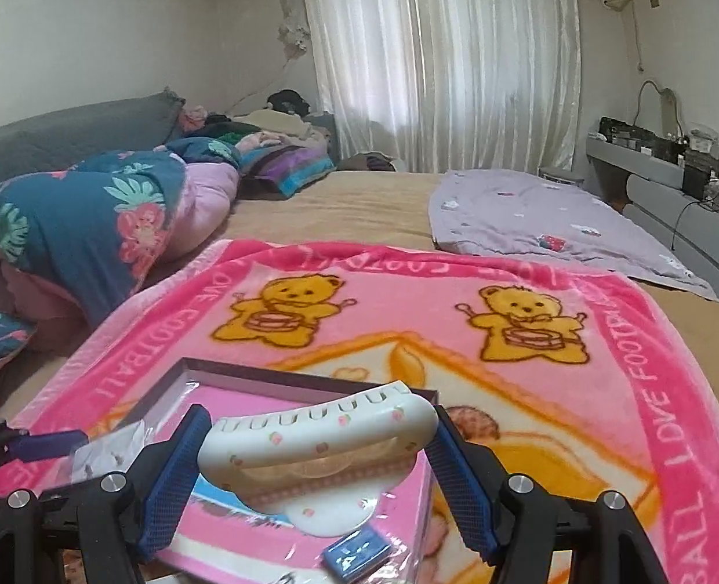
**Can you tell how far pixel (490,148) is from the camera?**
2.414 m

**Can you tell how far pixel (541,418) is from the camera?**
0.333 m

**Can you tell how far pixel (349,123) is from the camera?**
2.513 m

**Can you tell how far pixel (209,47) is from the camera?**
2.157 m

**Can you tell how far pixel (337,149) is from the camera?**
2.537 m

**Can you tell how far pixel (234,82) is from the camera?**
2.440 m

